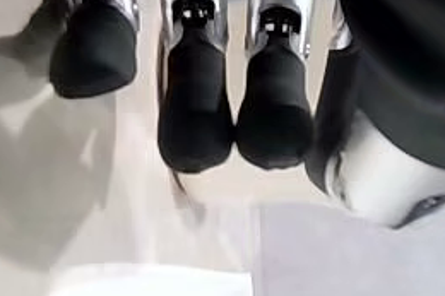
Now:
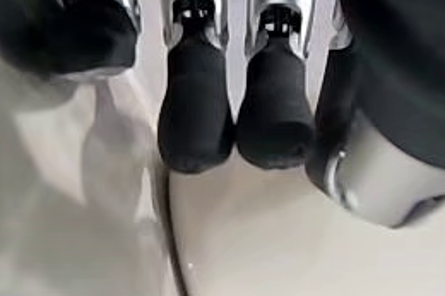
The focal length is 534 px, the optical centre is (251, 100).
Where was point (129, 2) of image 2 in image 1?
on the gripper
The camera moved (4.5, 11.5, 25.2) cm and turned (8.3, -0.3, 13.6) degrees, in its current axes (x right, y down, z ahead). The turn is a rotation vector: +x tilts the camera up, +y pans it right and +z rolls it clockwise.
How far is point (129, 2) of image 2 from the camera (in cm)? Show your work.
In image 1: it moves with the camera, so can't triangulate
Depth ≈ 13.0 cm
